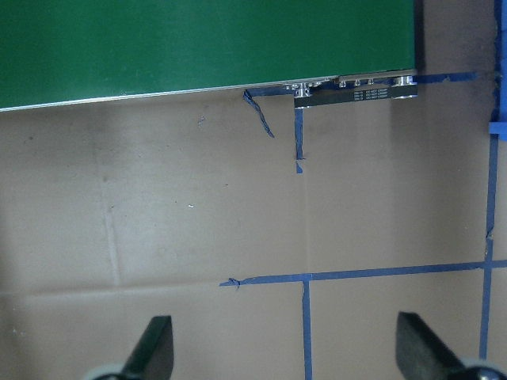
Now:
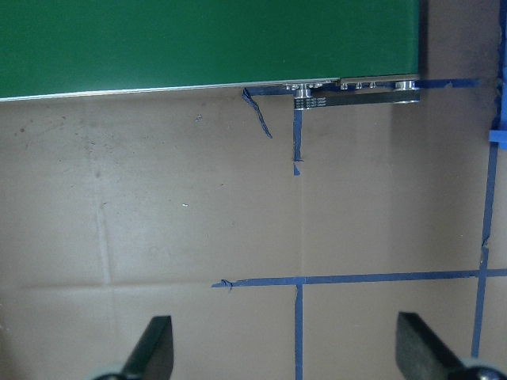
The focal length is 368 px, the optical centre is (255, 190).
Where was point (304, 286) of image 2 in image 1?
[311, 282]
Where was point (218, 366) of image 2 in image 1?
[228, 365]
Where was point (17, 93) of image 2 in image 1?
[26, 102]
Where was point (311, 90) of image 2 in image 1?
[311, 89]
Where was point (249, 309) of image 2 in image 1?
[257, 307]
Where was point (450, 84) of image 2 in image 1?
[448, 78]
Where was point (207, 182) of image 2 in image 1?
[212, 183]
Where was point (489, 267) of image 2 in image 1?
[494, 258]
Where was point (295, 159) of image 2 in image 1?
[297, 157]
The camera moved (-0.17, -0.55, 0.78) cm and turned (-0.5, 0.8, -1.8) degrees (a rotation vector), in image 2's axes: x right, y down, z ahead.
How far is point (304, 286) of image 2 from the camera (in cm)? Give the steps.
In image 1: (311, 282)
Lens distortion: small
Corrected for the turn = (311, 282) rotated by (0.5, -0.8, 1.8) degrees = (303, 280)
Shift in y = 280 - 286 = -6 px, too small to triangulate
Depth: about 48.0 cm
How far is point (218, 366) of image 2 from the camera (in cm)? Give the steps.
In image 1: (228, 365)
Lens distortion: small
Corrected for the turn = (228, 365) rotated by (0.5, -0.8, 1.8) degrees = (218, 360)
Shift in y = 360 - 366 = -6 px, too small to triangulate
Depth: about 50.1 cm
